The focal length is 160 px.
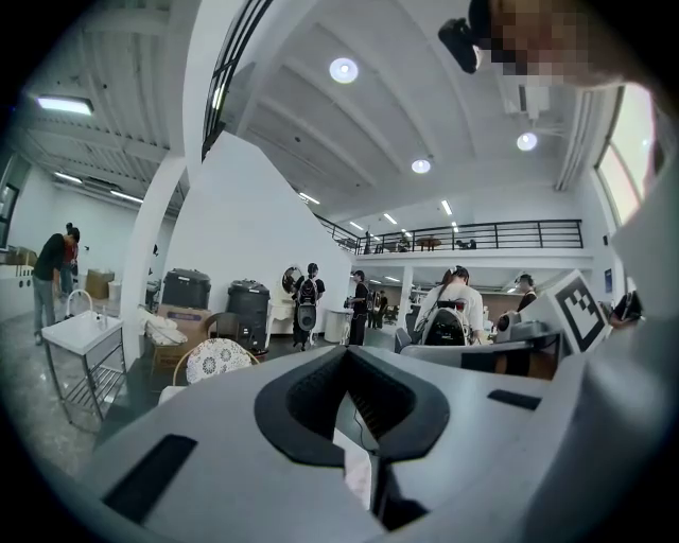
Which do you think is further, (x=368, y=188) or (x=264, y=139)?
(x=368, y=188)

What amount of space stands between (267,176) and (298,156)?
12.144 feet

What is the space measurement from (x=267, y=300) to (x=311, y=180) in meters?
6.482

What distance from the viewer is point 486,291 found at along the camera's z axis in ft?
21.634

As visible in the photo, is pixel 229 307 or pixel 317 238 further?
pixel 317 238

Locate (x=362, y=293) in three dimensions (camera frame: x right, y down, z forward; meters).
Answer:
(0.414, 0.483, 3.273)

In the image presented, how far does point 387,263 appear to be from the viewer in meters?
5.622

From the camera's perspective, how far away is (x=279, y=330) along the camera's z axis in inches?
119.68

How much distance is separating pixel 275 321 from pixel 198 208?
7.994 feet

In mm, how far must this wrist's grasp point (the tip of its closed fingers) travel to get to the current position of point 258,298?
2259

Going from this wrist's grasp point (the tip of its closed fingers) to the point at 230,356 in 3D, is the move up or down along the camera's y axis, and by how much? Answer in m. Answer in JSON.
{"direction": "down", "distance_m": 0.484}

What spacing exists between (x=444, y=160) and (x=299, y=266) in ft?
19.129

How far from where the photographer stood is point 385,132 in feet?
13.197

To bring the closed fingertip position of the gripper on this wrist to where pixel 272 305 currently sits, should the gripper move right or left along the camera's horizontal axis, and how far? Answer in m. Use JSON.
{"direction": "left", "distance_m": 1.172}

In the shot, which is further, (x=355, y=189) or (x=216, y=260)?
(x=355, y=189)

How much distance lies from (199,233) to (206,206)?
45.9 cm

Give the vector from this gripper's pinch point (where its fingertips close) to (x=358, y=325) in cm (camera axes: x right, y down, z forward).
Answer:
(32.9, 112.5, 319.5)

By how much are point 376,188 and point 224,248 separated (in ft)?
21.370

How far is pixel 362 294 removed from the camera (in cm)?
327.2

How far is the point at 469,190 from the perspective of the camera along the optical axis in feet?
14.700

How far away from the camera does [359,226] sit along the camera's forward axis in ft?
30.628

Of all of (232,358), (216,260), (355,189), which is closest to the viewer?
(232,358)

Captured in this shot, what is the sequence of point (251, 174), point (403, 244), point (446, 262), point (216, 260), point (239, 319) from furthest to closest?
point (403, 244) > point (446, 262) > point (251, 174) > point (216, 260) > point (239, 319)

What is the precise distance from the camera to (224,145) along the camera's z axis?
2035 mm

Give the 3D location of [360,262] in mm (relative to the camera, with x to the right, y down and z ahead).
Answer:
(731, -306, 6490)

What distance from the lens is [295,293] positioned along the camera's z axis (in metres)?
2.769

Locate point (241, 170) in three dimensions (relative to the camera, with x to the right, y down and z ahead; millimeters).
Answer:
(-1809, -1794, 2325)
